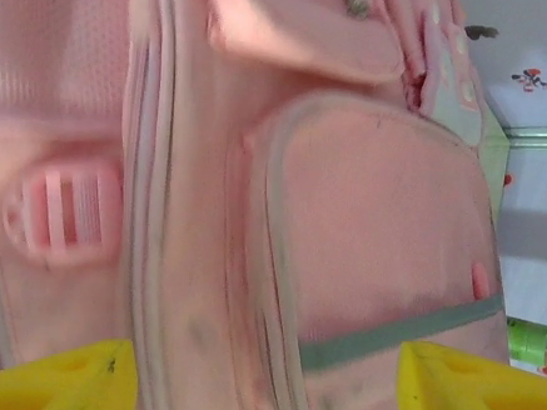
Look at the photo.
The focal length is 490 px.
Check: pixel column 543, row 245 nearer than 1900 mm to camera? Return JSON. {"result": true}
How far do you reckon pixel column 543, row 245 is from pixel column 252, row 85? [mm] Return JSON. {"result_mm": 759}
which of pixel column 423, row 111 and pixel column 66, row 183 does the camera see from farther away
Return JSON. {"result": "pixel column 423, row 111"}
